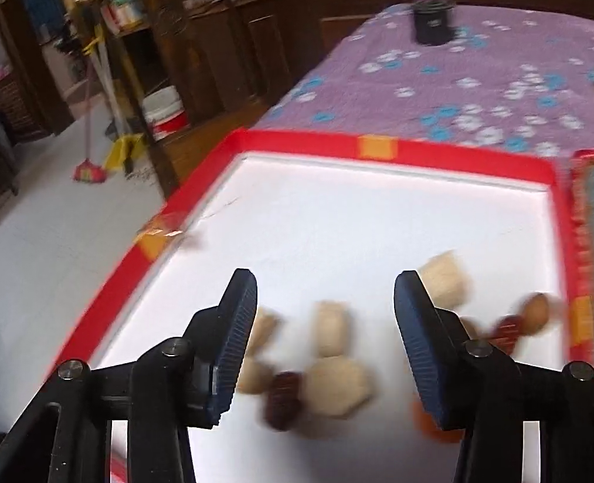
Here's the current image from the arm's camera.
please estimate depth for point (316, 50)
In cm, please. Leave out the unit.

137.5

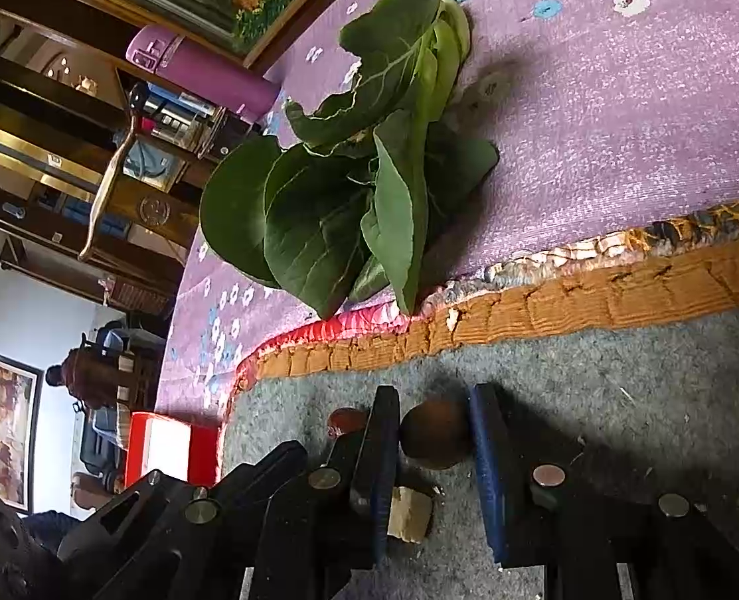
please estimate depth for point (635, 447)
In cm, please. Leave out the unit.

8.1

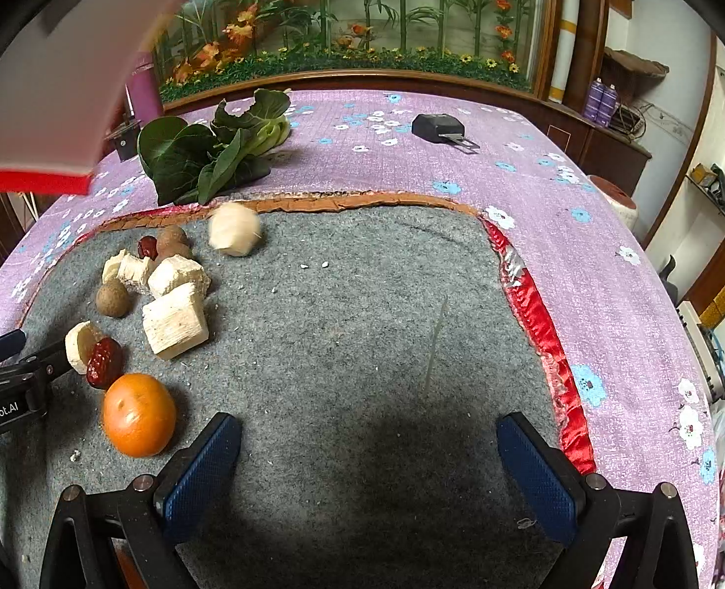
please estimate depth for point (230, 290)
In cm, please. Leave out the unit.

15.6

